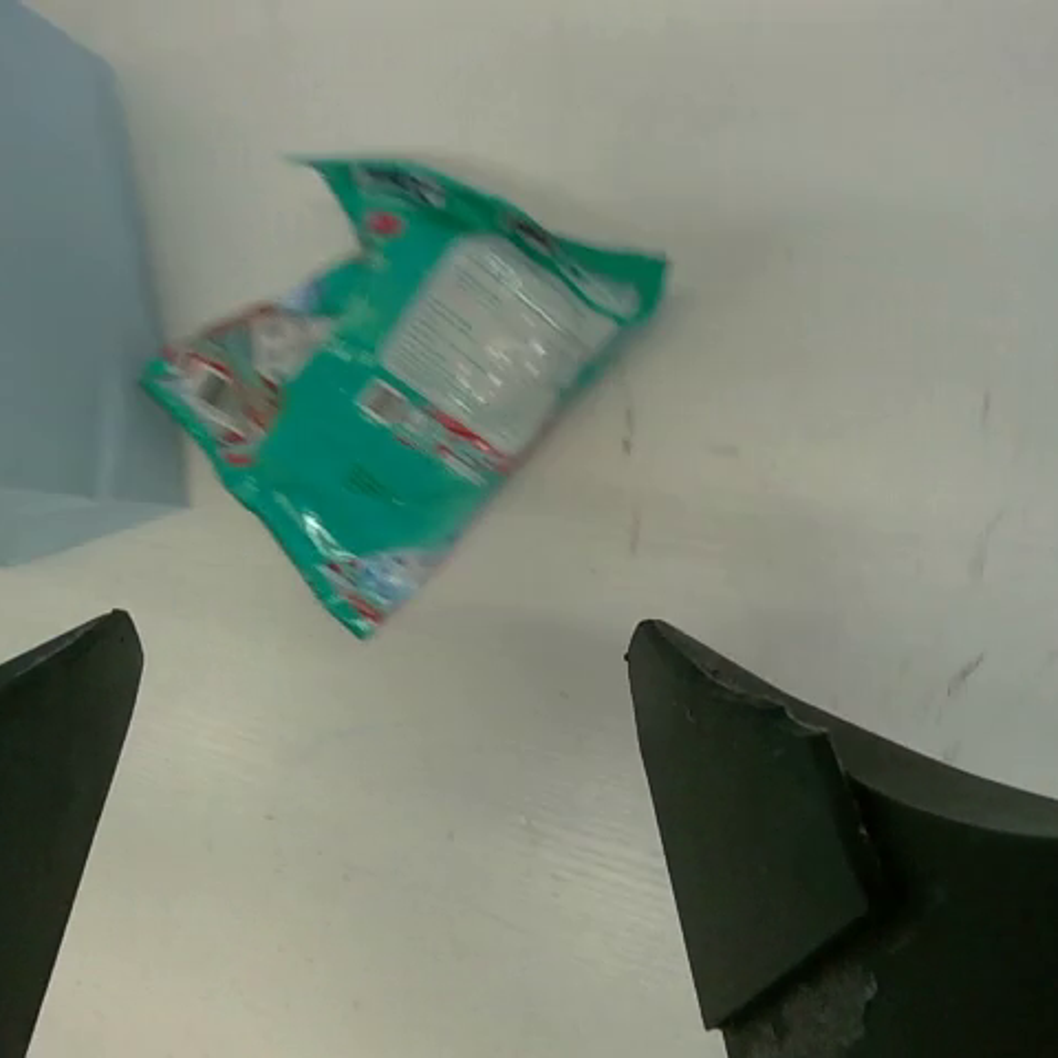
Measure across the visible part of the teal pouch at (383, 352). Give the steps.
Actual size ~ 14.4 cm
Edge pixels: (250, 508), (510, 205)
Size in the image = sqrt((510 - 250)**2 + (508 - 205)**2) = 399 px
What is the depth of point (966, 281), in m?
0.256
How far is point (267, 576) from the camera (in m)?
0.349
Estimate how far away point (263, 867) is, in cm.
34.8
